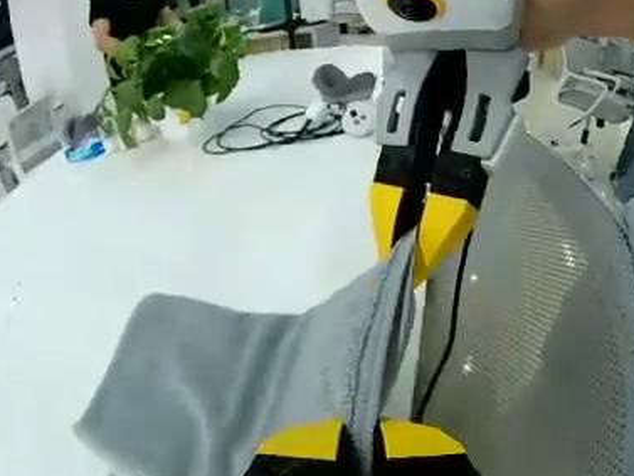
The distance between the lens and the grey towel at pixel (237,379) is 277 millimeters.
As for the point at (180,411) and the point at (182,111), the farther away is the point at (182,111).
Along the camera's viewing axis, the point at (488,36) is 132 millimeters out.
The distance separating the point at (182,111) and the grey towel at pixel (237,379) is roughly 618 millimeters.
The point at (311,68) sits 1238 millimeters from the camera.
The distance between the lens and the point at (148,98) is 654 millimeters.
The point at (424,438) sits 86 millimeters from the camera.
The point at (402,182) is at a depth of 181 millimeters.
